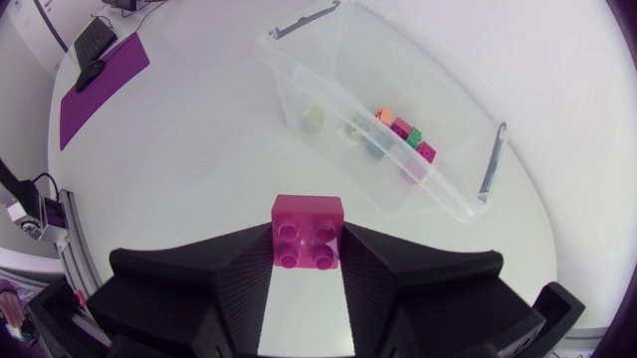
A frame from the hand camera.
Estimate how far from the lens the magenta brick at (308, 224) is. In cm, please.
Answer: 9.7
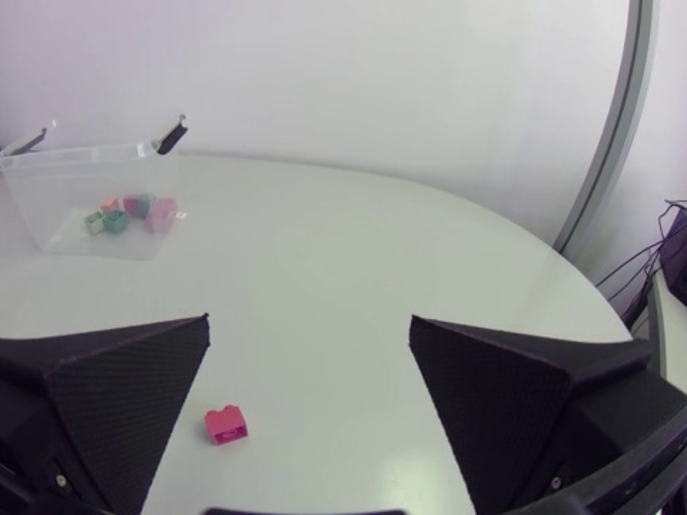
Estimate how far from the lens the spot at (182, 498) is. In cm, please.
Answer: 19.0
